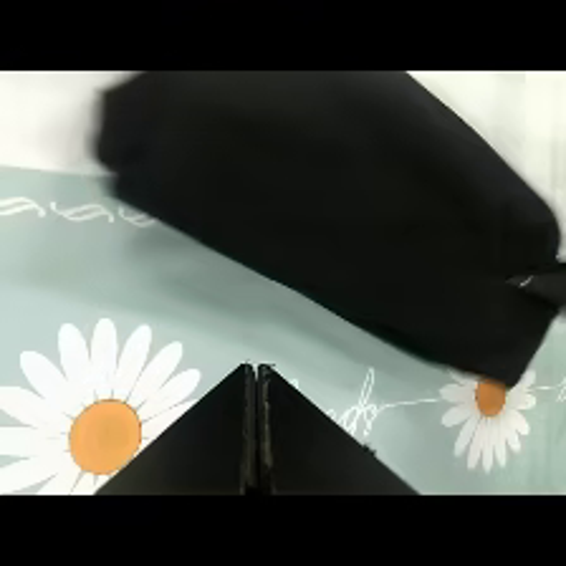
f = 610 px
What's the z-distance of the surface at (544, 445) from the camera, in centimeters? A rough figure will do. Around 53 centimeters.
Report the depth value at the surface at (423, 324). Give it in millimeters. Around 440 millimeters.
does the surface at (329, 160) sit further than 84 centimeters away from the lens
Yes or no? No.
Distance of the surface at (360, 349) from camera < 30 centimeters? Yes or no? No.
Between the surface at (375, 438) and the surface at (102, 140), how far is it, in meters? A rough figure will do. Around 0.26 meters.
